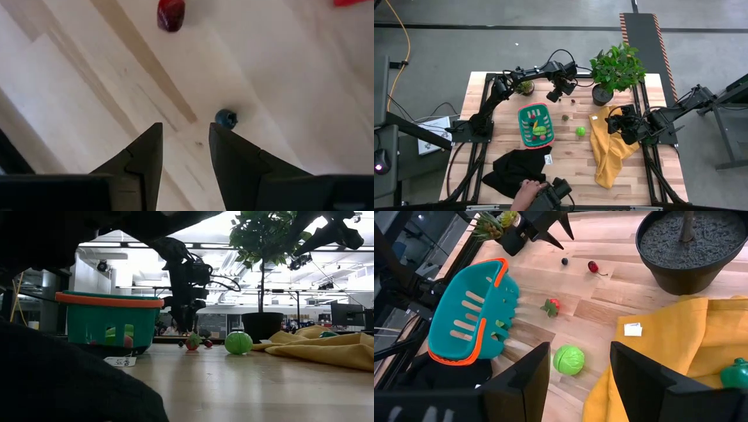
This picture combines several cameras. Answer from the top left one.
How much approach distance remains between the fingertips and the red cherry at x=171, y=12, in mm?
=> 38
How much further along its pointing direction must the tool tip go to reach the level of the tiny dark berry at x=225, y=117, in mm?
=> 33
Is the tiny dark berry at x=225, y=117 sitting left or right of the fingertips?
=> right
In this camera frame, is the red cherry at x=171, y=12 above or below where the gripper is pointing, i.e. should it move up or down?
=> up
How far laterally do the gripper fingers have to travel to be aligned with the red cherry at x=171, y=12, in mm? Use signs: + is right.
=> -10
